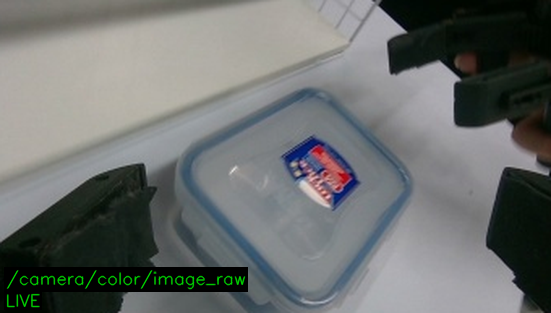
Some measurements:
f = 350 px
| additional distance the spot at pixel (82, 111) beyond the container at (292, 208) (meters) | 0.029 |
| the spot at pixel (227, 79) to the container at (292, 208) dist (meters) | 0.126 |
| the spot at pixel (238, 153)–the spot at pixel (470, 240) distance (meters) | 0.220 |
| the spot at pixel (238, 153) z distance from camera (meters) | 0.167 |
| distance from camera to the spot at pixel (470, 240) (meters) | 0.279 |
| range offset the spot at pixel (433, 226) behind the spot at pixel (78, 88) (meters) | 0.076 |
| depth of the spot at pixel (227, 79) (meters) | 0.250 |
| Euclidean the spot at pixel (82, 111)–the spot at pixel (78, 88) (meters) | 0.016 |
